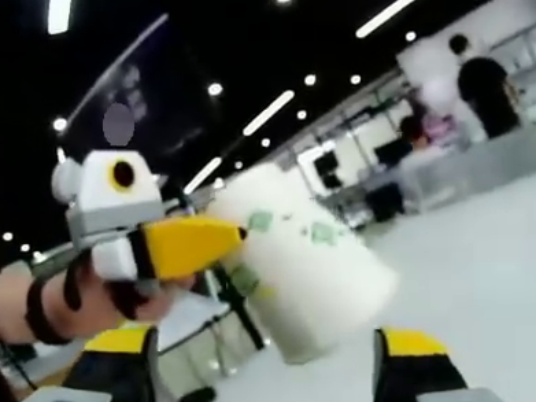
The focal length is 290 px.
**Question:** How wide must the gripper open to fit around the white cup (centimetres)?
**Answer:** Maybe 5.7 cm.

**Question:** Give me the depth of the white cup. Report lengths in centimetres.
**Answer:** It's roughly 11.8 cm from the lens.

